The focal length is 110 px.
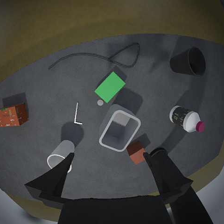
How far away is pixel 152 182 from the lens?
460 mm

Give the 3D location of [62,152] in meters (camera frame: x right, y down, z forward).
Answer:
(-0.136, 0.113, 0.264)

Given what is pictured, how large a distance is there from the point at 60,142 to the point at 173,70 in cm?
46.7

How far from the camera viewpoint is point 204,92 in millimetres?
354

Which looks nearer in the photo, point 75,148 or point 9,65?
point 75,148

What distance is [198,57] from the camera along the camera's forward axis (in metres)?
0.231

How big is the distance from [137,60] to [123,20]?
4.044 feet

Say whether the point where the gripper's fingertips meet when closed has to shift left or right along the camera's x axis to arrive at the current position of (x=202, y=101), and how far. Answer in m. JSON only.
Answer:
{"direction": "right", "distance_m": 0.413}

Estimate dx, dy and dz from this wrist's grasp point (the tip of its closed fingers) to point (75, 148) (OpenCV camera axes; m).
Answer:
(-0.129, 0.072, 0.210)

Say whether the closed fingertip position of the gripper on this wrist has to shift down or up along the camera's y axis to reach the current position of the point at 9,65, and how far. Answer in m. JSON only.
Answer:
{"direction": "up", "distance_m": 0.757}

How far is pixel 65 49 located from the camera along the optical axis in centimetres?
26.7

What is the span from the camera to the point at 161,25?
3.485 ft

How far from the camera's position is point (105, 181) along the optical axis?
16.41 inches

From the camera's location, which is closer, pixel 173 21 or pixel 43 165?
pixel 43 165

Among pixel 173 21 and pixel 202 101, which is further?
pixel 173 21

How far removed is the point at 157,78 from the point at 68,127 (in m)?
0.330

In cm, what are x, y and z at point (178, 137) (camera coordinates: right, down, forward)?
(28.4, 10.9, 39.4)

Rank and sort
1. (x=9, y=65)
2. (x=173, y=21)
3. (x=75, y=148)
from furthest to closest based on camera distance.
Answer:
1. (x=173, y=21)
2. (x=9, y=65)
3. (x=75, y=148)

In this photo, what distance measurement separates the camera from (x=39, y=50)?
0.997 m

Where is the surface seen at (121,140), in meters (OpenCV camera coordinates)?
(0.030, 0.087, 0.324)

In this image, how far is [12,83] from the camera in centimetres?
26.6

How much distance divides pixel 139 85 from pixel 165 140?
242mm

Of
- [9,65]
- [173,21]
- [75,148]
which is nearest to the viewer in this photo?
[75,148]

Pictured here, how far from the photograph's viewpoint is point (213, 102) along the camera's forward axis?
376 mm

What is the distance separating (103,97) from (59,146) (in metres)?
0.203

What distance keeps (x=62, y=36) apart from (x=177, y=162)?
1597 mm

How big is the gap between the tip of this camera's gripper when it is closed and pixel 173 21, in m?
1.940
